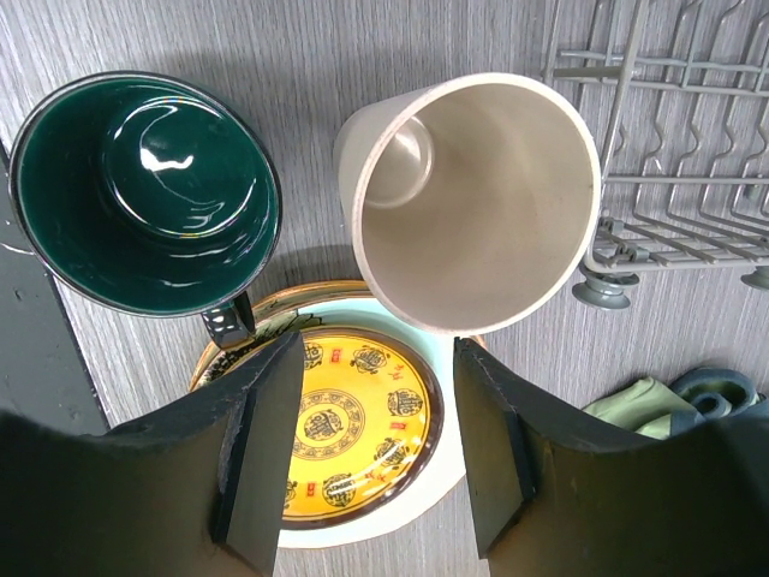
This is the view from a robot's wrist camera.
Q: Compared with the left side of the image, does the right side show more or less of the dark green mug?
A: Less.
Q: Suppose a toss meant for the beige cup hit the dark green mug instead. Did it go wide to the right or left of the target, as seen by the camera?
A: Left.
